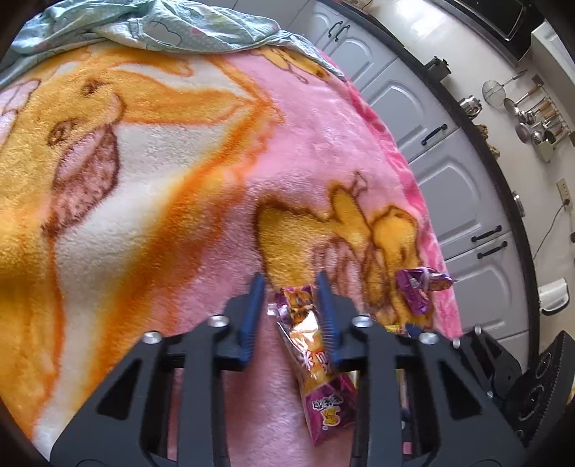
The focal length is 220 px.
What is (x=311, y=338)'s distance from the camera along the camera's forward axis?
10.0cm

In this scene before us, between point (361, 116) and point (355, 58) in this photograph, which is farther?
point (355, 58)

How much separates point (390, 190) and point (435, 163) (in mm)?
599

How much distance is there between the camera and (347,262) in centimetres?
15.8

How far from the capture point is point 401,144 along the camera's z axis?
0.732m

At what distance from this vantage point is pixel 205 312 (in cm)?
9.5

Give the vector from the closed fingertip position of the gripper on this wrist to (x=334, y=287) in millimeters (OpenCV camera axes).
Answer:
(32, 5, 12)

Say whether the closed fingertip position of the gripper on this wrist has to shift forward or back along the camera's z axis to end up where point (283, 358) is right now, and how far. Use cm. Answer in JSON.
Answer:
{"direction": "back", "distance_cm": 2.5}

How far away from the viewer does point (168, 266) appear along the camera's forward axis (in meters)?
0.093

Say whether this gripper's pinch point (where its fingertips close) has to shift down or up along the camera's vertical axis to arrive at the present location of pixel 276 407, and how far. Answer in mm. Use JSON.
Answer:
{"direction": "down", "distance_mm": 62}

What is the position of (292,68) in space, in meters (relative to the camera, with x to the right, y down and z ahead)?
(0.007, -0.231, 0.258)

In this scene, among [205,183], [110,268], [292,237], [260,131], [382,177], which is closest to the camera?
[110,268]

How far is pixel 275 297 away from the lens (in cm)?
11.8

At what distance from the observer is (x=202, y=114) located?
14.1 centimetres

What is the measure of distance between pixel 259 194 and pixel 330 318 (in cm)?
8.5

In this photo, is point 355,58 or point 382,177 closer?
point 382,177

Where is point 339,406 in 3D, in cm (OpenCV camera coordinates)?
(2.5, 8.4, 7.7)

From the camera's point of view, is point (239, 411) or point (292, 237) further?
point (292, 237)

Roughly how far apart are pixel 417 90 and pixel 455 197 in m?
0.426

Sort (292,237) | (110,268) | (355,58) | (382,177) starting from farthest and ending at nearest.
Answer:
(355,58) → (382,177) → (292,237) → (110,268)

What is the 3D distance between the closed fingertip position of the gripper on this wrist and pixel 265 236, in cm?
3.3

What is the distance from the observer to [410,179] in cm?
28.7

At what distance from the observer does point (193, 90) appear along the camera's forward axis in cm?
14.7

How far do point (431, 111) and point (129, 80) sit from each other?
864mm

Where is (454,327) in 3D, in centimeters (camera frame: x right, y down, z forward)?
(24.0, 14.3, 22.7)

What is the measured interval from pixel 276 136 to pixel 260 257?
0.340ft

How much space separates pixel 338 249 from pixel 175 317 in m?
0.116
